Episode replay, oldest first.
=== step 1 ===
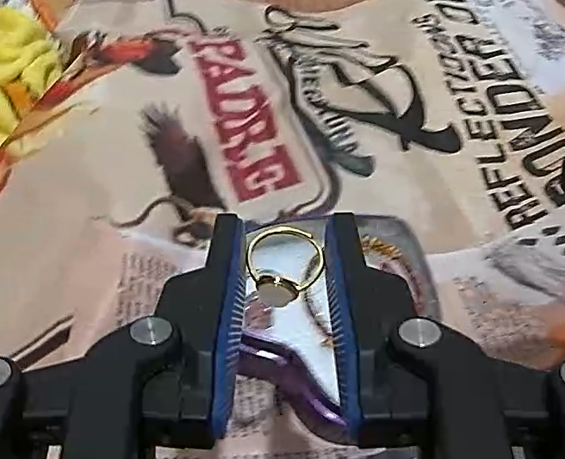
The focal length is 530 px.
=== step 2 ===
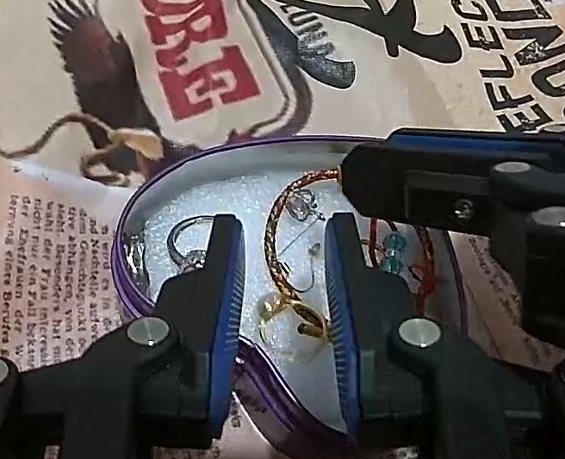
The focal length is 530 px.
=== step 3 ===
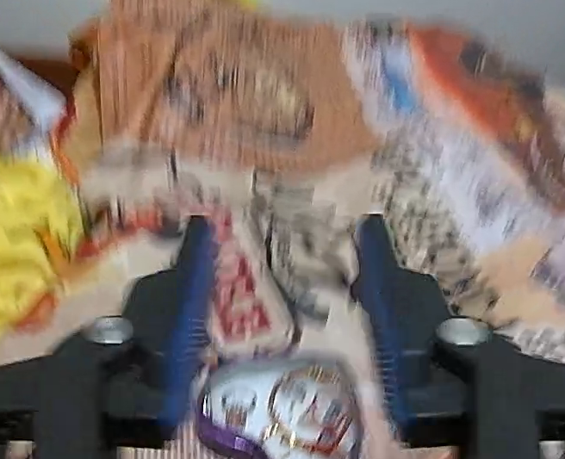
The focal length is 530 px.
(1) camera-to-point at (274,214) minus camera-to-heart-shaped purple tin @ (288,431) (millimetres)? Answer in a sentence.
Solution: In this image, the point at (274,214) is behind the heart-shaped purple tin @ (288,431) by roughly 214 mm.
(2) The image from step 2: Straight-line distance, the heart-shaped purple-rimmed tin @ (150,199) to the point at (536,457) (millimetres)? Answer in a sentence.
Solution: From the heart-shaped purple-rimmed tin @ (150,199) to the point at (536,457) it is 122 mm.
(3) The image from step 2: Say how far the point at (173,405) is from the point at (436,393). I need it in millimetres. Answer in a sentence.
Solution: The straight-line distance between the point at (173,405) and the point at (436,393) is 38 mm.
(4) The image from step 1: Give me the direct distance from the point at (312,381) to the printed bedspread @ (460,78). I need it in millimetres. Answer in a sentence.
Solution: The Euclidean distance from the point at (312,381) to the printed bedspread @ (460,78) measures 254 mm.
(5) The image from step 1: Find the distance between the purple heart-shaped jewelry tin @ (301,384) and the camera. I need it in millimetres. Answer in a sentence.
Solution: The purple heart-shaped jewelry tin @ (301,384) sits 197 mm from the camera.
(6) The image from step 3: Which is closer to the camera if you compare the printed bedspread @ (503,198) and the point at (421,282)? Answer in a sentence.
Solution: Of the printed bedspread @ (503,198) and the point at (421,282), the lower depth value goes to the point at (421,282).
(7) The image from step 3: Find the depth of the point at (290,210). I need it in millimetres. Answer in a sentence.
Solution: In camera coordinates, the point at (290,210) has a depth of 537 mm.
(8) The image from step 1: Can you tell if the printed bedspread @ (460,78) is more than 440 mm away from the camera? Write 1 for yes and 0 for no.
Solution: 0
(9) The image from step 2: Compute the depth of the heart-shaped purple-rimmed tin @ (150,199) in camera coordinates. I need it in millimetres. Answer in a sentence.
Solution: The range from the camera to the heart-shaped purple-rimmed tin @ (150,199) is 154 mm.
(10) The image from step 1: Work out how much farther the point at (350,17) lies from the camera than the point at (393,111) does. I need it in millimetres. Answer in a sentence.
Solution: With the point at (393,111) set to zero depth, the point at (350,17) sits at 147 mm.
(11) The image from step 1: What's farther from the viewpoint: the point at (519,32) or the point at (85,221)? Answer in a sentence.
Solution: For the point at (519,32) versus the point at (85,221), the deeper object is the point at (519,32).
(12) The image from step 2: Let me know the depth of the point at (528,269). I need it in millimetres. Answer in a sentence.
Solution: From the lens, the point at (528,269) is about 71 mm away.
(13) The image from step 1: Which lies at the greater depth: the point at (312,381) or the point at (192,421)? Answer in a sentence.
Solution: Depth comparison of the point at (312,381) and the point at (192,421): the farther is the point at (312,381).
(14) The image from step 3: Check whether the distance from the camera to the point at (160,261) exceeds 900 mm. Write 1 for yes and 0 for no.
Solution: 0
